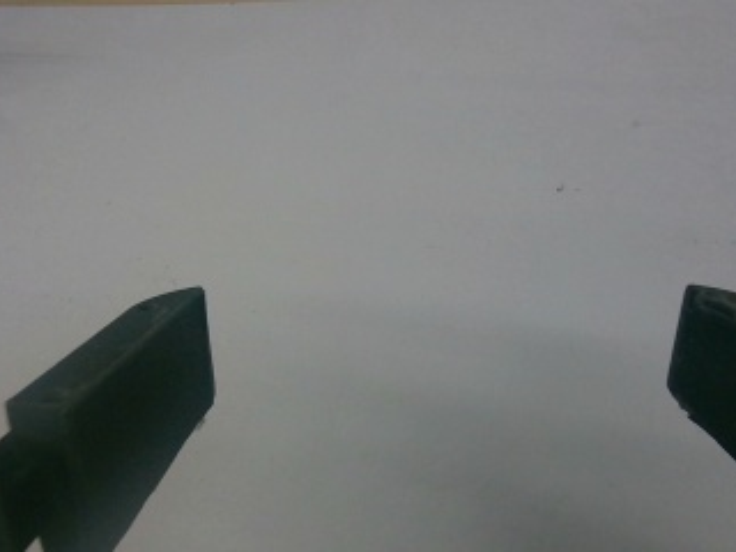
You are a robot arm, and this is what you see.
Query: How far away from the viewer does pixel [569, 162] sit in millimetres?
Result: ~206 millimetres
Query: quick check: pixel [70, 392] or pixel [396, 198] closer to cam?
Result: Pixel [70, 392]
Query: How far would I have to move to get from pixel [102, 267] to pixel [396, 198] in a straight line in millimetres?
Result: ~129 millimetres
